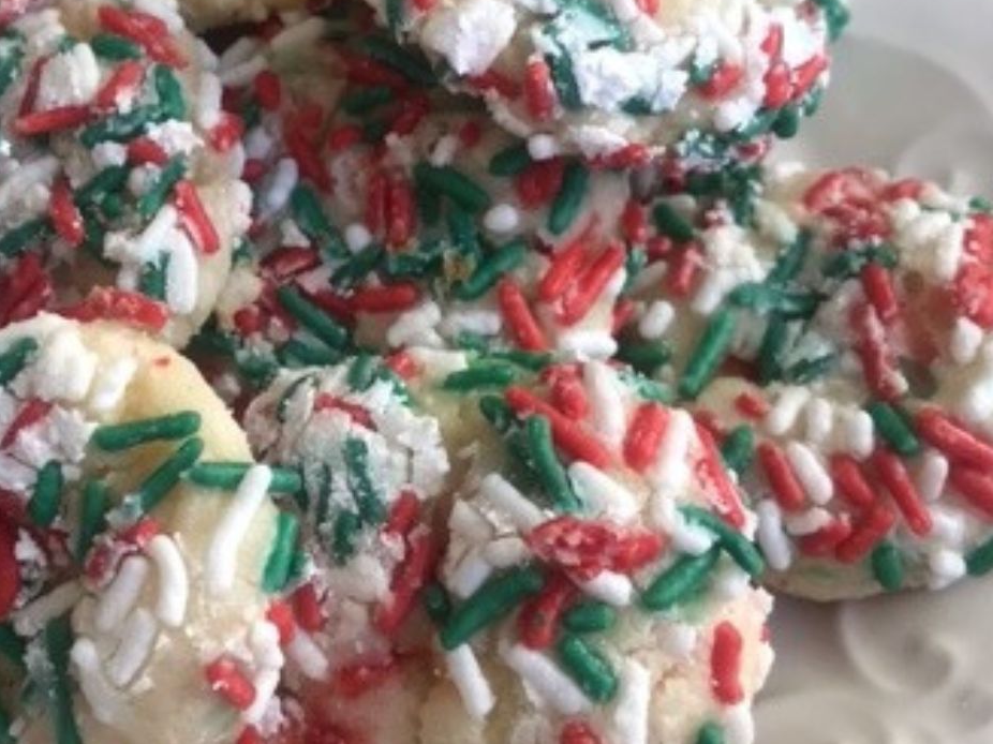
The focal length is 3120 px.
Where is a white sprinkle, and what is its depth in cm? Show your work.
Pixel: (235, 530)
Endpoints: (209, 595), (261, 465)
Apparent span = sqrt((261 - 209)^2 + (595 - 465)^2) = 140 px
Physical span: about 1.0 cm
Distance from the camera = focal length * physical span / apparent span = 3120 * 1.0 / 140 = 22.3 cm
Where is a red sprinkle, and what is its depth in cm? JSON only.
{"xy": [727, 663], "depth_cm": 23.9}
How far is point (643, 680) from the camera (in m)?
0.236
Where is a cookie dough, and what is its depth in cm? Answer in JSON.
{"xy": [502, 626], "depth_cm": 23.8}
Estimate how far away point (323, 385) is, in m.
0.247
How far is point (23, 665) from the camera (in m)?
0.243
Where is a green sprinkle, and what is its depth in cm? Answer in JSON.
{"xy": [61, 688], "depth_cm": 23.9}
